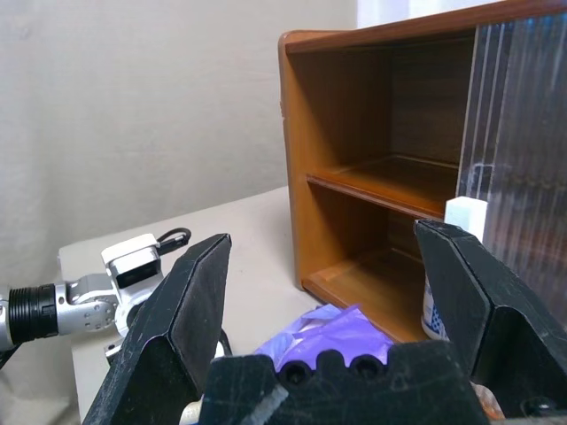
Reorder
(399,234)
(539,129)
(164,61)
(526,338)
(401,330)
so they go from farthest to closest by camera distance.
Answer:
(164,61), (399,234), (401,330), (539,129), (526,338)

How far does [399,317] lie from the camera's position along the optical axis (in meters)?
0.380

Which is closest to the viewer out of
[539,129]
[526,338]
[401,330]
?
[526,338]

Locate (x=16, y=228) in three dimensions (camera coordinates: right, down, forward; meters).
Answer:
(-0.540, 0.030, 0.700)

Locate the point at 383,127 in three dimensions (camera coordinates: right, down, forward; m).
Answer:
(0.152, -0.125, 0.500)

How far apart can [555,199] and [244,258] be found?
41.5 centimetres

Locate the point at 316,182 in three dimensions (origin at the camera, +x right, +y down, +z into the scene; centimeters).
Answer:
(4.7, -3.8, 42.2)

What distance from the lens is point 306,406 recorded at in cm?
5.5

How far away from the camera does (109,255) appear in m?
0.334

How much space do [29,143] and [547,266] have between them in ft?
2.717

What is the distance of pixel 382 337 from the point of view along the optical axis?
283 mm

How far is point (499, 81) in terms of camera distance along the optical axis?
0.224 meters

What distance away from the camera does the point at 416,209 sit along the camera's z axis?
0.296m

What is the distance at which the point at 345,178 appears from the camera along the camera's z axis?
40.3 cm

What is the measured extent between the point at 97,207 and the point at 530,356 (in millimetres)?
847

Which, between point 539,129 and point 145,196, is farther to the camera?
point 145,196

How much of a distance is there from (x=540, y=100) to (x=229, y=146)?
768mm

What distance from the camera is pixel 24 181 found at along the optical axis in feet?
2.251

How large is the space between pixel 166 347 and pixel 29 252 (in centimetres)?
83.6

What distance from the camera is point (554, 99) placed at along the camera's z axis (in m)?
0.206

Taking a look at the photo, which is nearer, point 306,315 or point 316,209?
point 306,315

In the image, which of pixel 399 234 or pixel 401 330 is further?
pixel 399 234

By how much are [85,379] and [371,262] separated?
381mm
